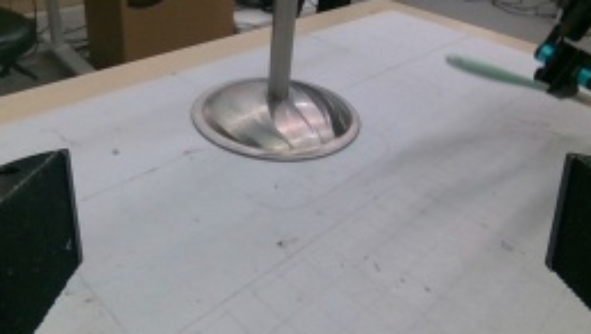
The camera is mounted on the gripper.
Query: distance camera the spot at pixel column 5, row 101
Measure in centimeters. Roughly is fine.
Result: Estimated at 42cm.
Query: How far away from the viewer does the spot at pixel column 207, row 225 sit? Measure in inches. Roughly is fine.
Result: 12in from the camera.
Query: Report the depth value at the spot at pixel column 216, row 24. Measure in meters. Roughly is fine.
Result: 1.88m, roughly.
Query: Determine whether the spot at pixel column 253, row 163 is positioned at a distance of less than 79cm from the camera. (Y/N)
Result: Y
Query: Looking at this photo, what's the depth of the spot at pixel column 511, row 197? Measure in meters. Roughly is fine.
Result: Its depth is about 0.38m.
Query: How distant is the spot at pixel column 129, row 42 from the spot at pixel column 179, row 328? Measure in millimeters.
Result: Just about 1550mm.
